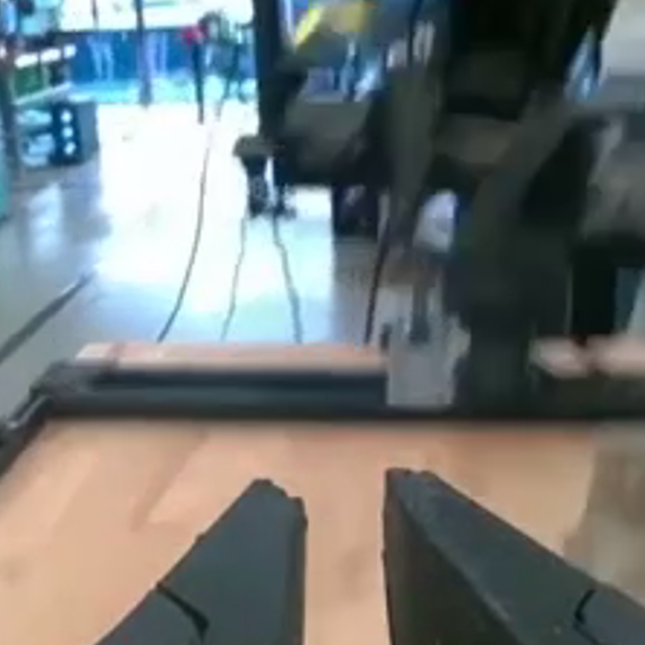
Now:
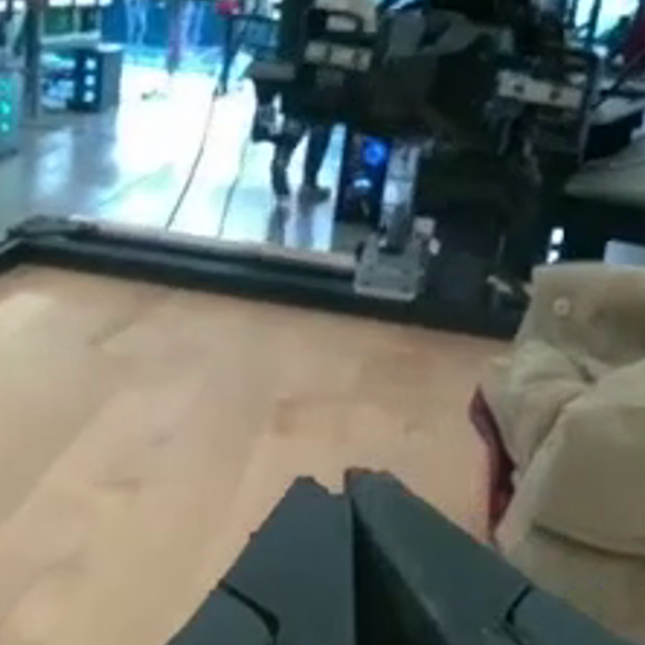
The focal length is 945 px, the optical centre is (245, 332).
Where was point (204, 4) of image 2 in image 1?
[167, 34]
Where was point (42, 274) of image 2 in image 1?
[72, 431]
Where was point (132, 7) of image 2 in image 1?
[96, 45]
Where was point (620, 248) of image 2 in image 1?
[641, 274]
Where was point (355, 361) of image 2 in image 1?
hidden
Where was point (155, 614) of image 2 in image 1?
out of view
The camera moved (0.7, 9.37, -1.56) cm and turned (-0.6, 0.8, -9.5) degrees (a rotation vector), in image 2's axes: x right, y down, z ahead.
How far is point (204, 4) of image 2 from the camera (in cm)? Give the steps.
Same point in image 1: (167, 34)
Lens distortion: small
Without the rotation = (167, 34) rotated by (0.6, -0.8, 9.5) degrees = (205, 13)
Parallax in y = 13 - 4 = 9 px, too small to triangulate
Depth: about 512.2 cm
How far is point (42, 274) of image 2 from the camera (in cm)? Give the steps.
Same point in image 1: (72, 431)
Lens distortion: small
Without the rotation = (72, 431) rotated by (0.6, -0.8, 9.5) degrees = (45, 390)
Parallax in y = 390 - 274 = 116 px
Pixels from centre = 390 - 332 = 58 px
Depth = (focal length * move down - pixels from centre * move ahead) / parallax = (945 * 9.37 - 58 * (-1.56)) / 116 = (8854.65 - (-90.48)) / 116 = 8945.13 / 116 = 77.1 cm
